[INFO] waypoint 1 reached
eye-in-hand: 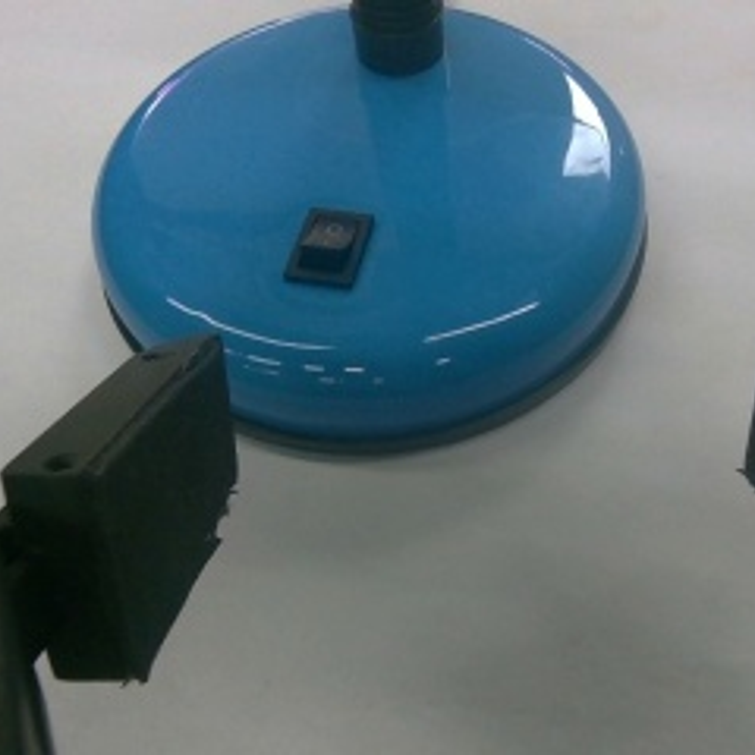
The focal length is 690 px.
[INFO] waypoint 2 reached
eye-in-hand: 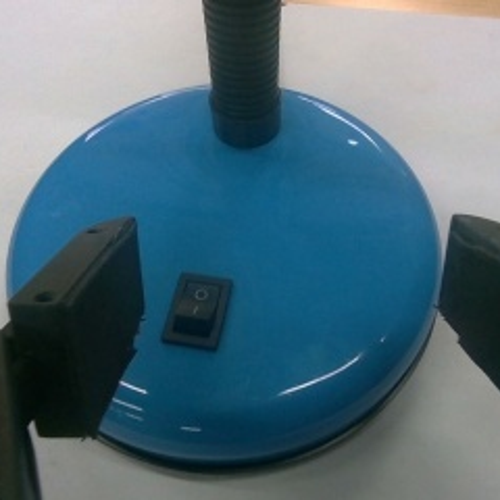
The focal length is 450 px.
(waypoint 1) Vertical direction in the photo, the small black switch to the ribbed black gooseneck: up.
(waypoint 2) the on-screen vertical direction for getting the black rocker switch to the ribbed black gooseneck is up
